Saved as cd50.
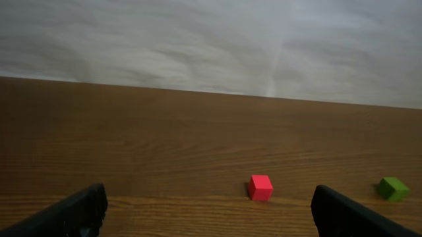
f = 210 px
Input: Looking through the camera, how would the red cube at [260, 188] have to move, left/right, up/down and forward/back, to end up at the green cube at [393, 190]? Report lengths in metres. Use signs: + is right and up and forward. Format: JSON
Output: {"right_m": 0.221, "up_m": -0.015, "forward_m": 0.033}
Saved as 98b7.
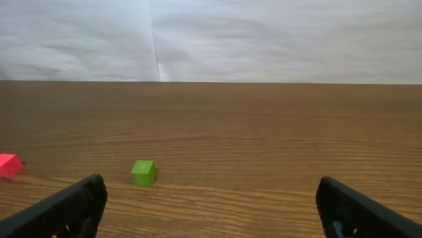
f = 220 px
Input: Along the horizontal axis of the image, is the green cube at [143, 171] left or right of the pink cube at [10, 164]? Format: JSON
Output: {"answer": "right"}
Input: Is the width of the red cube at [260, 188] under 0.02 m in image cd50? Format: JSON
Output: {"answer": false}
